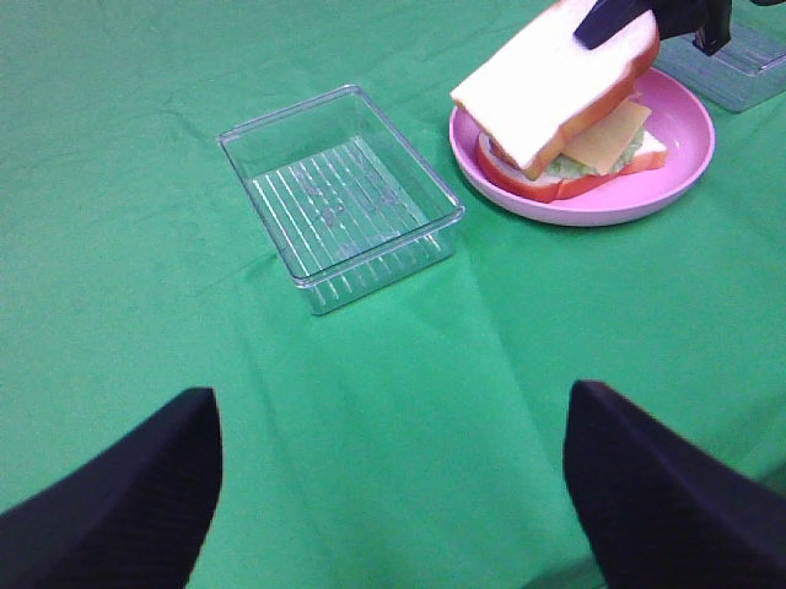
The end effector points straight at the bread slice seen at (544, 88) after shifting 4.4 in right and 1.5 in up.
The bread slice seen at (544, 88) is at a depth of 16.8 in.
